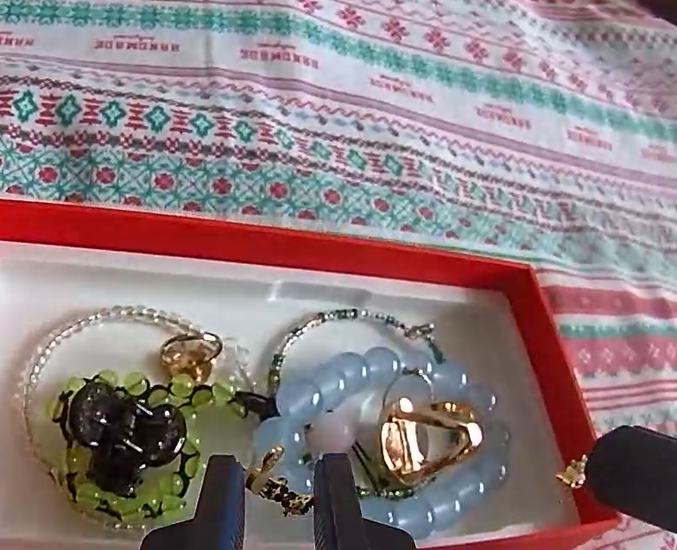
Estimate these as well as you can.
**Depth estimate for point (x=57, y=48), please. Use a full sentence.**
The distance from the camera to point (x=57, y=48) is 26.4 centimetres.

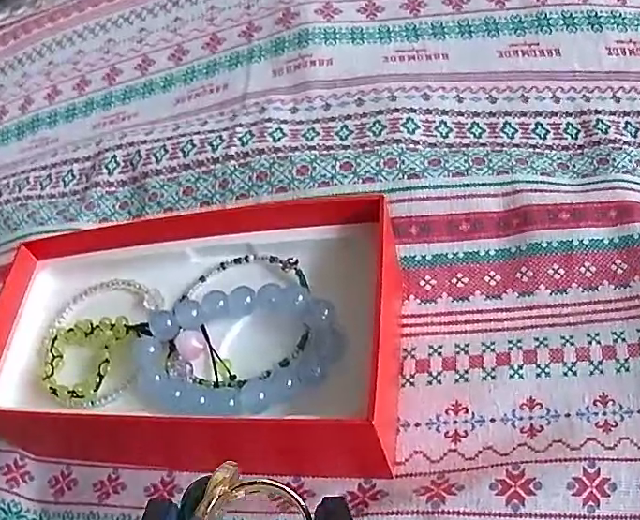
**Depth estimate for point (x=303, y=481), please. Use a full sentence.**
The distance from the camera to point (x=303, y=481) is 21.9 centimetres.

